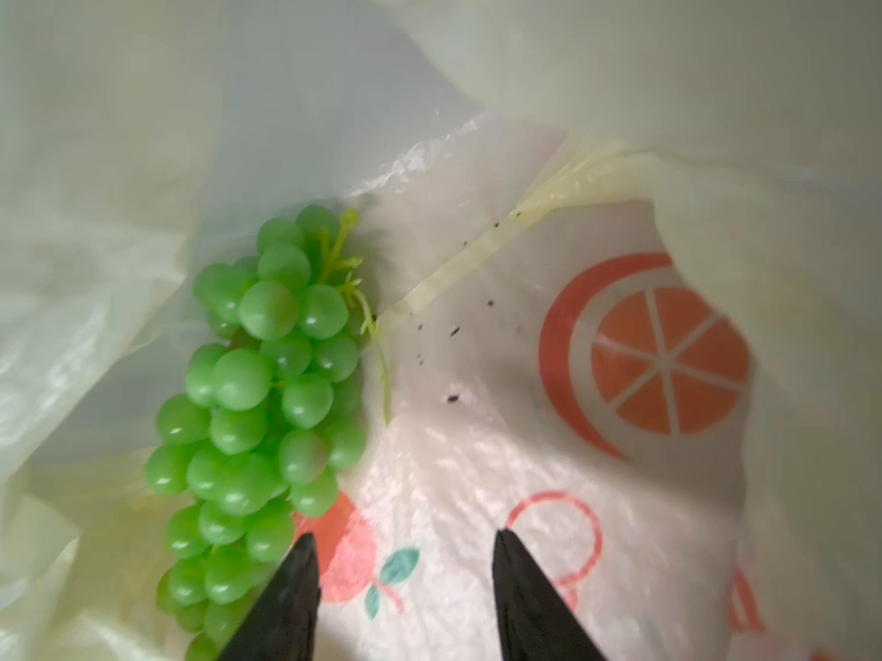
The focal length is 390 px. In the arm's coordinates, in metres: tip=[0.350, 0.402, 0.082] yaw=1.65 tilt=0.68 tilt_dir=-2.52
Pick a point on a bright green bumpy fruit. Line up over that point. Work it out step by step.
Bright green bumpy fruit: at (268, 306)
Where the gripper would land: (460, 478)
Gap right in the picture ~ -0.049 m
Gap up in the picture ~ 0.060 m
Picture right, in the arm's axes = (cos(yaw), sin(yaw)) = (cos(1.65), sin(1.65)) = (-0.079, 0.997)
Picture up, in the arm's axes = (-sin(yaw), cos(yaw)) = (-0.997, -0.079)
Move = gap right * picture right + gap up * picture up = -0.049 * (-0.079, 0.997) + 0.060 * (-0.997, -0.079) = (-0.056, -0.054) m
Goal = tip + move = (0.350, 0.402) + (-0.056, -0.054) = (0.294, 0.348) m
Length of the move = sqrt((-0.056)**2 + (-0.054)**2) = 0.078 m
Lined up already (within 0.02 m)? 0.078 >= 0.02, so no
